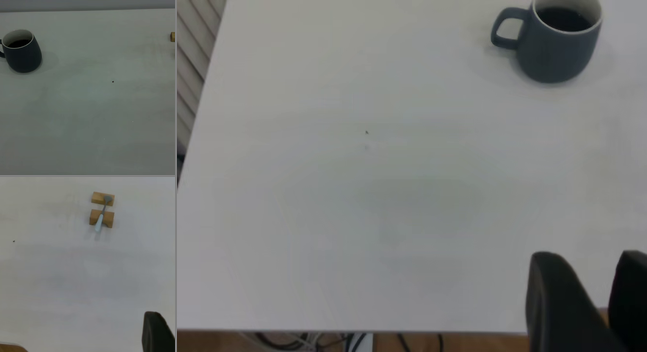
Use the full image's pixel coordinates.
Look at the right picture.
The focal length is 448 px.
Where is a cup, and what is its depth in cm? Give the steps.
Location: (555, 48)
Edge pixels: (491, 41), (596, 41)
Size in pixels = 596 - 491 = 105 px
Actual size: about 13.3 cm
Distance from the camera = focal length * actual size / size in pixels = 448 * 13.3 / 105 = 56.7 cm
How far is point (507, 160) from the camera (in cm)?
53.8
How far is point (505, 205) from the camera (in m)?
0.51
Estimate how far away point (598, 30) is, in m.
0.53
